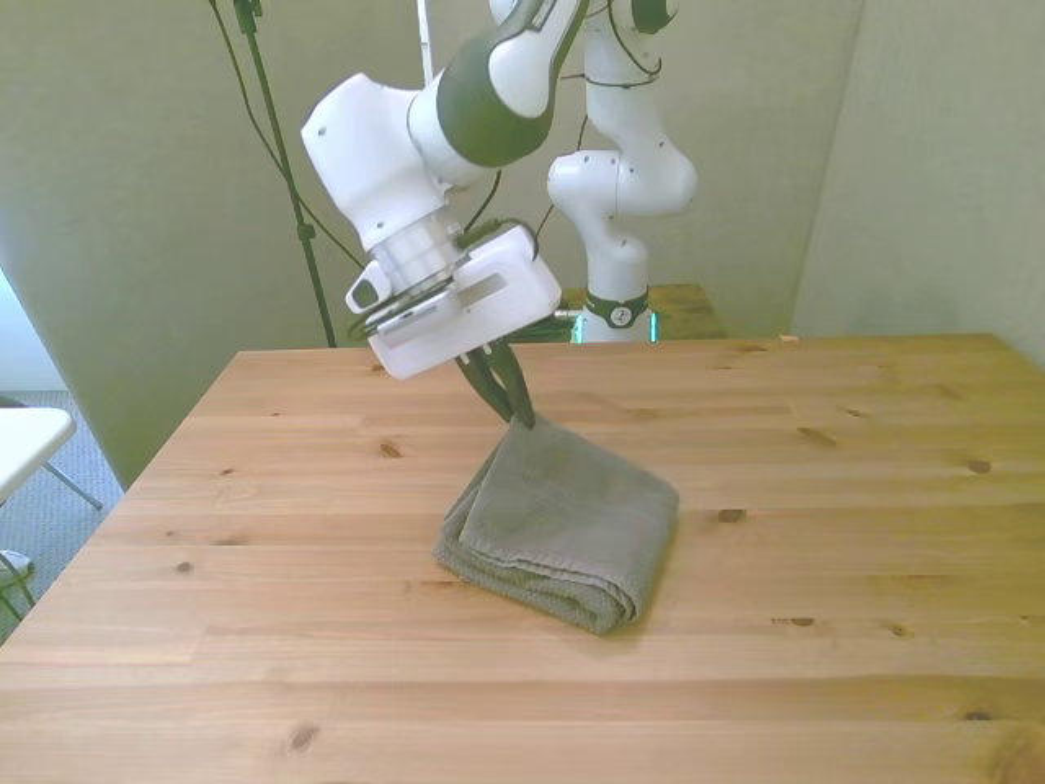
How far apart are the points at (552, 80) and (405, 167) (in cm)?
14.9
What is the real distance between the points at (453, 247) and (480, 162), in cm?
7.6
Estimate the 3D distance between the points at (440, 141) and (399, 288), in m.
0.132
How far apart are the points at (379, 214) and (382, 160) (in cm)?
4.4
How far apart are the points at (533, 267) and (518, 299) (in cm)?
3.2
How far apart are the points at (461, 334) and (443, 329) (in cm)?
1.9
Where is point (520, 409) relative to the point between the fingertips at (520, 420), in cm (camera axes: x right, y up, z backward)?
0.0, 1.2, 1.7
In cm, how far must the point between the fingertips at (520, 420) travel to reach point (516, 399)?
3.0
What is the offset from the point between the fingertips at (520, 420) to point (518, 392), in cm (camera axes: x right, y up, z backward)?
-0.2, 2.9, 1.5
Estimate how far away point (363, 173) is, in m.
0.538
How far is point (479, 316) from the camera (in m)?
0.593
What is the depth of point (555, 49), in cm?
56.9
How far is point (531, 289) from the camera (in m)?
0.562
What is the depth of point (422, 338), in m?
0.628
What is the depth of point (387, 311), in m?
0.613
